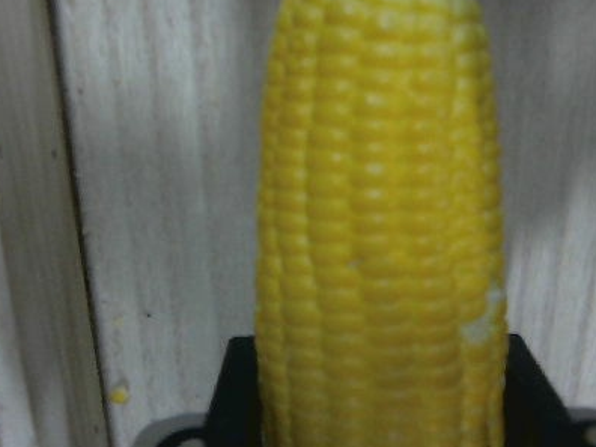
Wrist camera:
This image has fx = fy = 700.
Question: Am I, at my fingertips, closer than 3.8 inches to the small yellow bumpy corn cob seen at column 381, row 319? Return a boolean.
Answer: true

